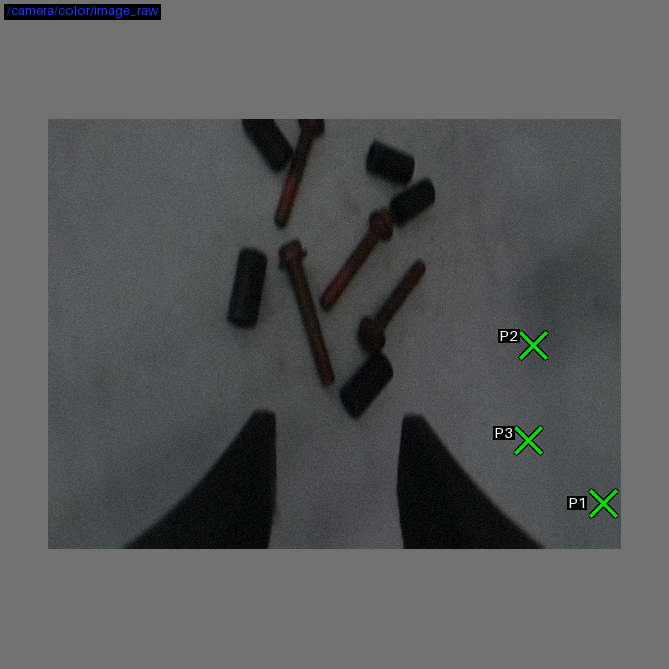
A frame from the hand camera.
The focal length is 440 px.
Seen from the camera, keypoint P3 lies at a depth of 282 mm.
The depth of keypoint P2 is 298 mm.
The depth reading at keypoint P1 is 294 mm.
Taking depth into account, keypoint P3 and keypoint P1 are 72 mm apart.
